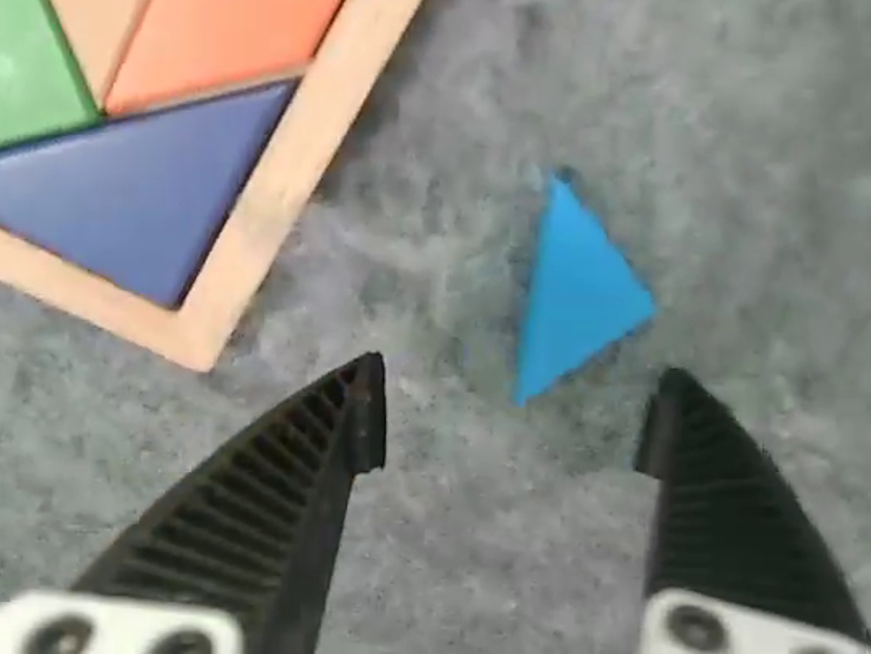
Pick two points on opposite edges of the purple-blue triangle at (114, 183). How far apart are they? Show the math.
Actual span ≈ 3.1 cm
Opposite edges: (101, 121), (139, 294)
Span in pixels = √((139 − 101)² + (294 − 121)²) = 177 px
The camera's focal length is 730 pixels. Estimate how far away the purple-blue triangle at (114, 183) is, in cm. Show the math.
Distance = focal length × actual span ÷ span in pixels = 730 × 3.1 ÷ 177 = 12.8 cm
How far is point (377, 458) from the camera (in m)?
0.12
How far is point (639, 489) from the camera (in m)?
0.17
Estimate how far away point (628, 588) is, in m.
0.17
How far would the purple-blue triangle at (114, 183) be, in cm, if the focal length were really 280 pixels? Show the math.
Distance = focal length × actual span ÷ span in pixels = 280 × 3.1 ÷ 177 = 4.9 cm
